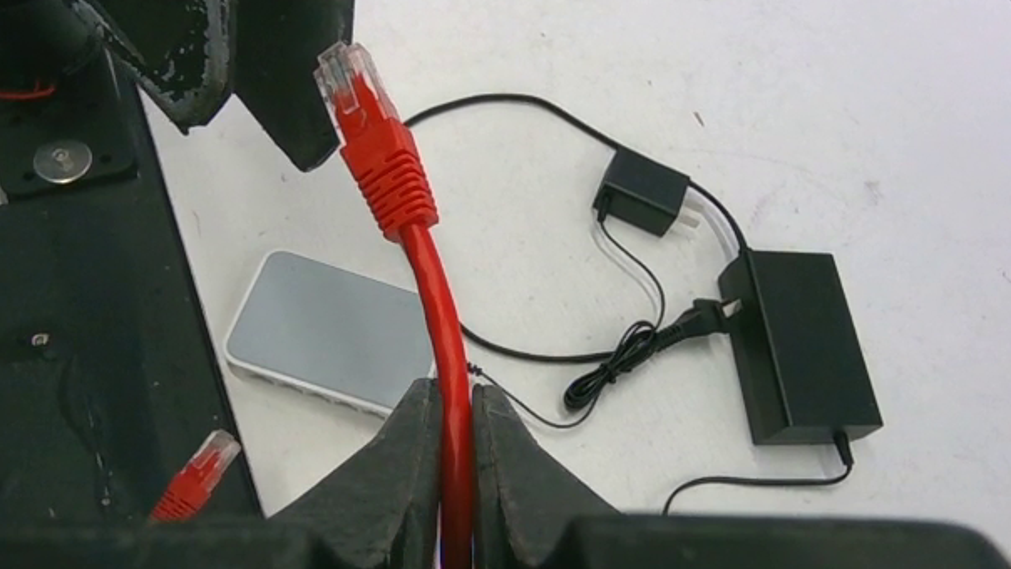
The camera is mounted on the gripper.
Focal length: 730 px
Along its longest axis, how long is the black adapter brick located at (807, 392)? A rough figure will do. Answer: 11 centimeters
